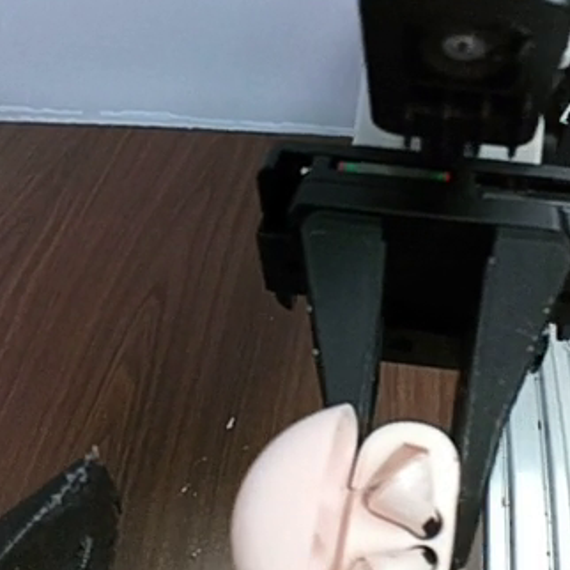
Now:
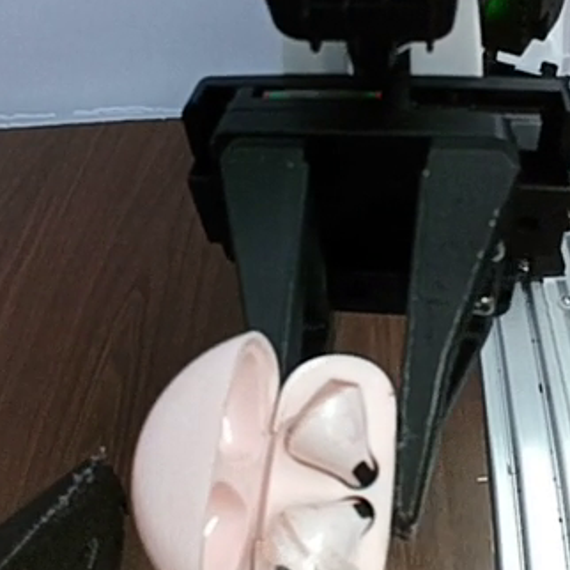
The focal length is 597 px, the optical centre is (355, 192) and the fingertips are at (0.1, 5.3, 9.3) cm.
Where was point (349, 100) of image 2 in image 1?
[419, 179]
